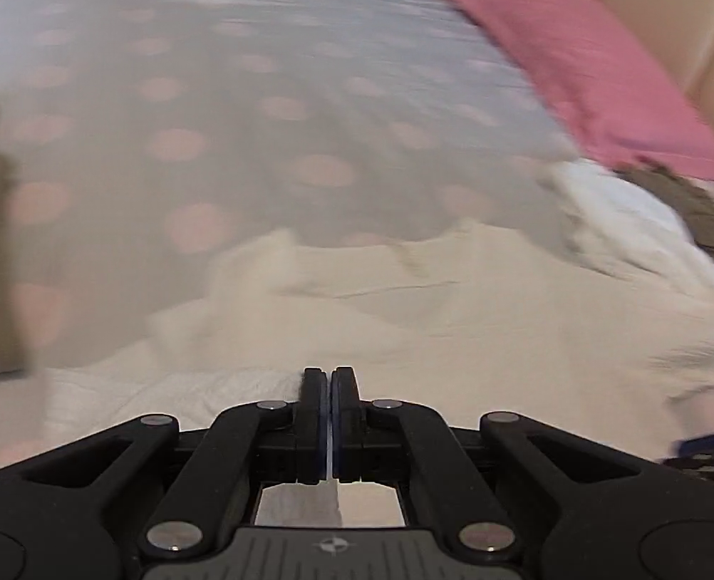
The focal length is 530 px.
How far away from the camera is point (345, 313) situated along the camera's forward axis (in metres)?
0.478

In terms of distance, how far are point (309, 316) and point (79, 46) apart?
0.635 meters

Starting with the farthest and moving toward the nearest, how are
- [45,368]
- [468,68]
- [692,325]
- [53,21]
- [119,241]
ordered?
[468,68] > [53,21] > [692,325] > [119,241] > [45,368]

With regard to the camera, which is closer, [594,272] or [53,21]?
[594,272]

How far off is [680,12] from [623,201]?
2.705 feet

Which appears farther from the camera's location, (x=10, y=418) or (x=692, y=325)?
(x=692, y=325)

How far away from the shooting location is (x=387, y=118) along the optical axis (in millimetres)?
760

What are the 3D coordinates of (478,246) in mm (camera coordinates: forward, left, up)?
(596, -139, 49)

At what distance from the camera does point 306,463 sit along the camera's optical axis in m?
0.097

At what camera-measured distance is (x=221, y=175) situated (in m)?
0.573

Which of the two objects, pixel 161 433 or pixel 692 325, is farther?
pixel 692 325

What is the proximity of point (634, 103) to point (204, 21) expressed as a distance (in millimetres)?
859

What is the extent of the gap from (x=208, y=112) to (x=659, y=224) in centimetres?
66.6

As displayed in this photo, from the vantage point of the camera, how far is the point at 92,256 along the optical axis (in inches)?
17.46

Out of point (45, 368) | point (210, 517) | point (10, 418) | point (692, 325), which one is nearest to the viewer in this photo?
point (210, 517)

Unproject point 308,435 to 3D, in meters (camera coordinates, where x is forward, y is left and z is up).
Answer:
(0.102, 0.009, -0.029)

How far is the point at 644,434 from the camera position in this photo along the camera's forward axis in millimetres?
464

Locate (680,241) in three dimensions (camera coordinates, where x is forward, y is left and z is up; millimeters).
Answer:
(677, -475, 64)

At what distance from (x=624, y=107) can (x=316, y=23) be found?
2.113ft

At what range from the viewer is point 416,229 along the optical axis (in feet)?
1.946

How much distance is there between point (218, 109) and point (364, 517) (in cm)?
54.9

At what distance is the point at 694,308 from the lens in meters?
0.591

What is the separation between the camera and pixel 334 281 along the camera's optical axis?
50.3cm
